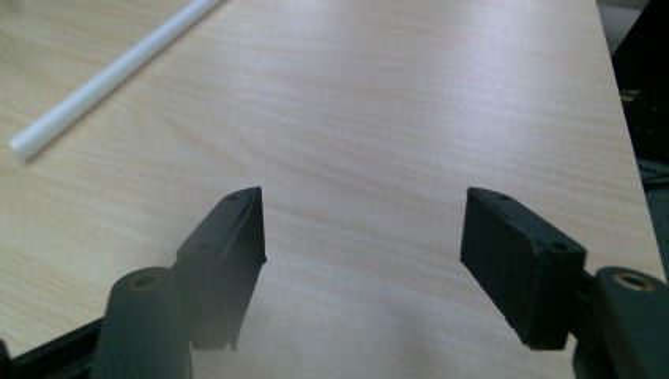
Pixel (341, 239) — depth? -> 6.0in
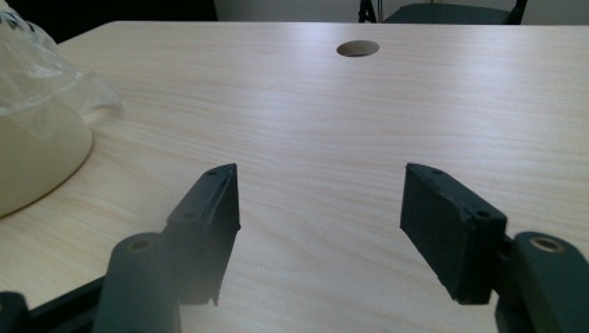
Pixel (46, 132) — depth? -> 8.6in
